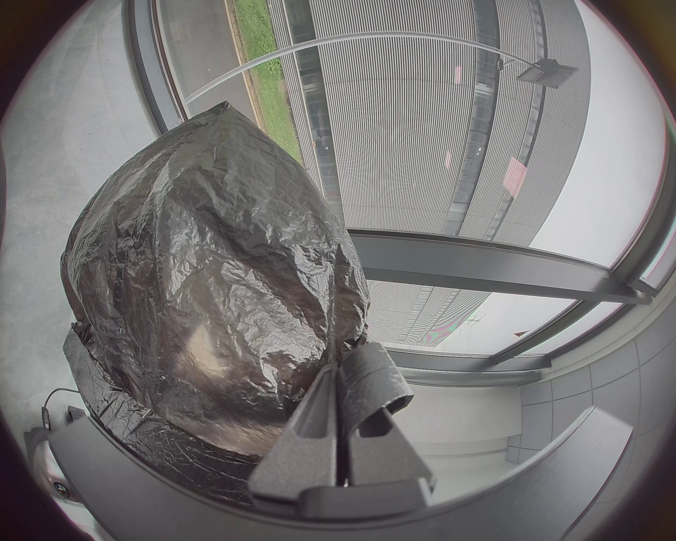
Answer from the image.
[request] Is the surface at <415, 381> located more distant from the camera compared to the surface at <382, 276>? True or false?
[reply] true
[request] distance camera the surface at <400, 355>
I need it in m. Leave out the unit.
[reply] 1.825
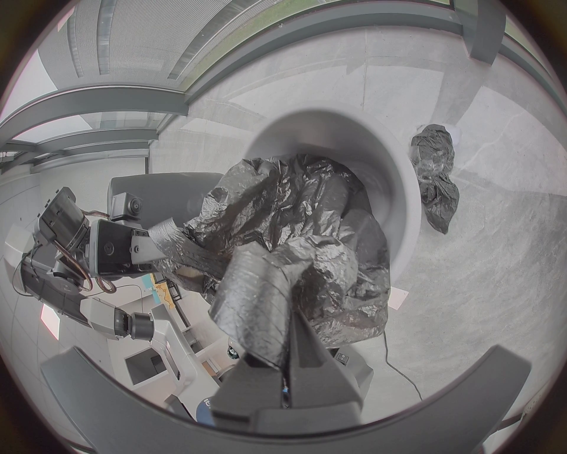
[request] Is the surface at <282, 98> located more distant from the camera compared to the surface at <169, 264>? True or false?
[reply] true
[request] distance camera the surface at <172, 160>
I need it in m. Leave out the unit.
[reply] 1.199
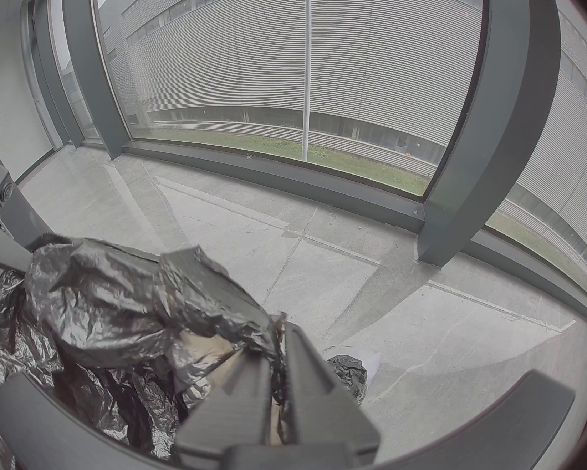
[request] Is the surface at <121, 158> located more distant from the camera compared to the surface at <389, 191>? True or false?
[reply] true
[request] distance camera the surface at <372, 76>
I need it in m. Leave out the unit.
[reply] 0.300
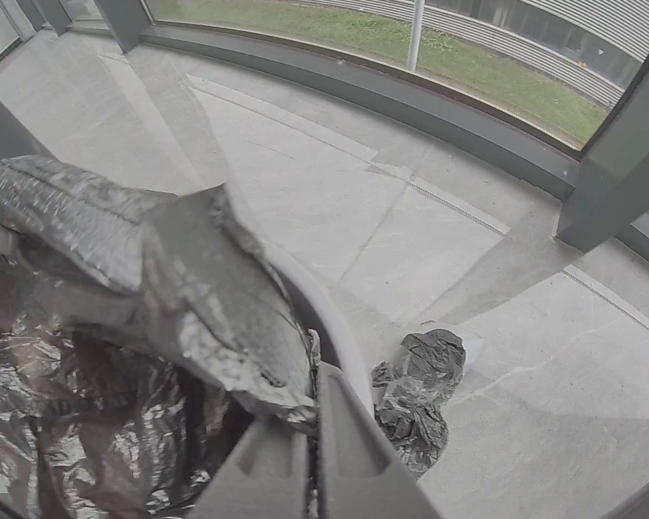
[request] Is the surface at <515, 346> located more distant from the camera compared to the surface at <165, 84>? True or false?
[reply] false
[request] distance camera the surface at <528, 366>
I need it in m. Leave out the unit.
[reply] 0.337
